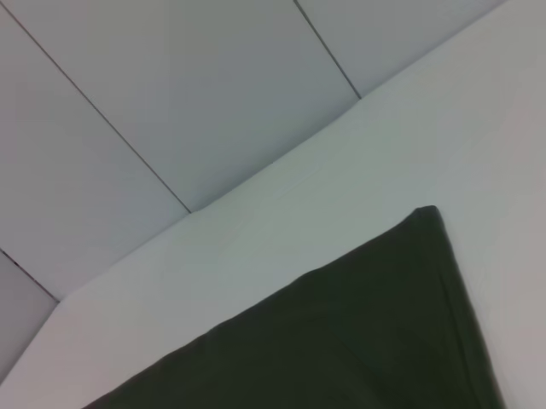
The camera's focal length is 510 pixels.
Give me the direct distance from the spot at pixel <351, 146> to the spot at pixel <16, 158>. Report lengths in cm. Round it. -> 64
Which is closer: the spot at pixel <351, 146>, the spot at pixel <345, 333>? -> spot at pixel <345, 333>
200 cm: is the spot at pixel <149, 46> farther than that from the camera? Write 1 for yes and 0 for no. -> 0
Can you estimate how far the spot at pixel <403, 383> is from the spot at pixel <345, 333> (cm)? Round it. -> 9
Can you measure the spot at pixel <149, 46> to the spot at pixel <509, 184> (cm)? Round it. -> 62
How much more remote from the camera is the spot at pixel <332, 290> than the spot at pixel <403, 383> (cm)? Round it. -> 14
